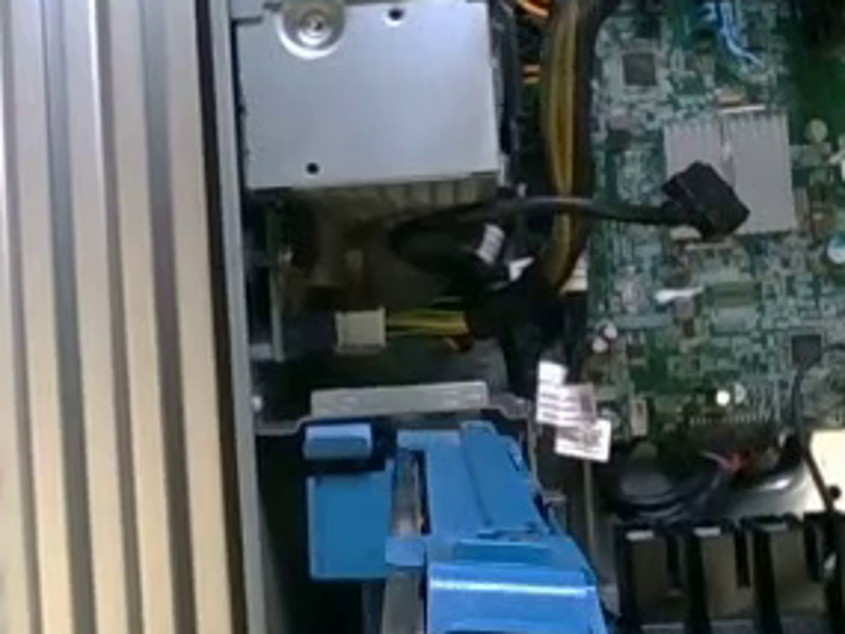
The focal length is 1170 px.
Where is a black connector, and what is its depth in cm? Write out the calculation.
Pixel: (698, 191)
Edge pixels: (678, 173), (735, 229)
Size in the image = √((735 - 678)² + (229 - 173)²) = 80 px
Real size ≈ 2.5 cm
Distance from the camera = focal length · real size / size in the image = 1170 · 2.5 / 80 = 36.6 cm
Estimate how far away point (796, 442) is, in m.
0.432
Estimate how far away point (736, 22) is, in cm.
42.8
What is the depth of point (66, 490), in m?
0.460
